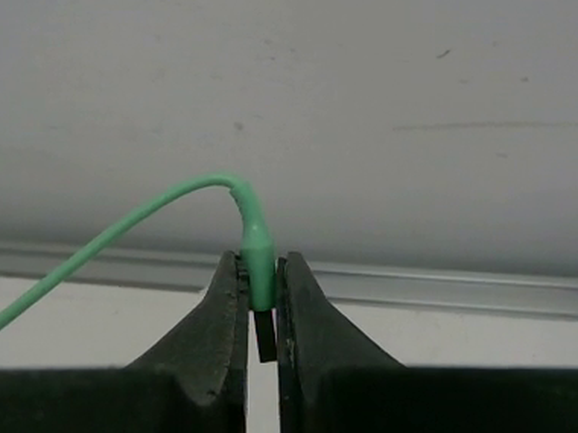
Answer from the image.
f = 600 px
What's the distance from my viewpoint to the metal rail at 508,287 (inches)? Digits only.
22.1
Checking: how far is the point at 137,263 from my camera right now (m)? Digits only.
0.608
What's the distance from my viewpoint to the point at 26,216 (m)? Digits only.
0.629
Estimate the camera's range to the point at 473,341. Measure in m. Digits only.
0.514
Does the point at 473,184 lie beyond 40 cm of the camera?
yes
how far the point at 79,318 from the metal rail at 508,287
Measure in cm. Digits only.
39.7
